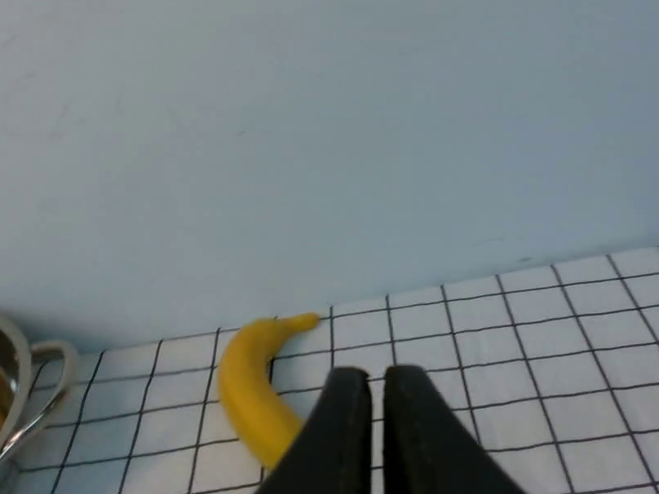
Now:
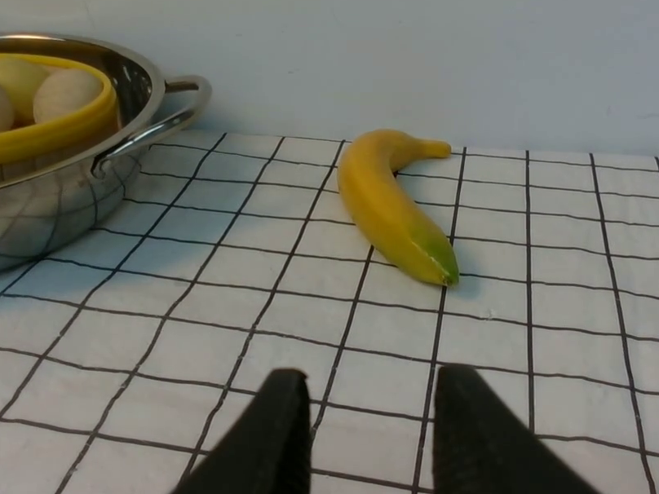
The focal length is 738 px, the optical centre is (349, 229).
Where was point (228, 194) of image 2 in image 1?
[117, 434]
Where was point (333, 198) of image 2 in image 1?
[218, 410]
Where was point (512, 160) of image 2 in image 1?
[375, 314]
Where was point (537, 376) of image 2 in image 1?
out of view
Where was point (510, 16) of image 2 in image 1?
[337, 199]
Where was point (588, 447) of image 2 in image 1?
out of view
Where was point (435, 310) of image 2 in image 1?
out of view
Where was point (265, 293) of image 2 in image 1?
out of view
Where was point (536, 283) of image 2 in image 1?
hidden
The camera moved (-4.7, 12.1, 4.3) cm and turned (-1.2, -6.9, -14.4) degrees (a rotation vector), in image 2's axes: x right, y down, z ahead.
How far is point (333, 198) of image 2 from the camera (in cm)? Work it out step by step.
Same point in image 1: (218, 410)
Lens distortion: small
Corrected for the turn = (218, 410) rotated by (1.2, 6.9, 14.4) degrees = (270, 364)
Shift in y = 364 - 198 = 166 px
Pixels from centre = 364 - 229 = 135 px
Depth = (focal length * move down - pixels from centre * move ahead) / shift = (738 * 12.1 - 135 * 4.3) / 166 = (8929.8 - 580.5) / 166 = 8349.3 / 166 = 50.3 cm
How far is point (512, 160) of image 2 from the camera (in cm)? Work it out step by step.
Same point in image 1: (375, 314)
Lens distortion: small
Corrected for the turn = (375, 314) rotated by (1.2, 6.9, 14.4) degrees = (443, 314)
Shift in y = 314 - 160 = 154 px
Pixels from centre = 314 - 229 = 85 px
Depth = (focal length * move down - pixels from centre * move ahead) / shift = (738 * 12.1 - 85 * 4.3) / 154 = (8929.8 - 365.5) / 154 = 8564.3 / 154 = 55.6 cm
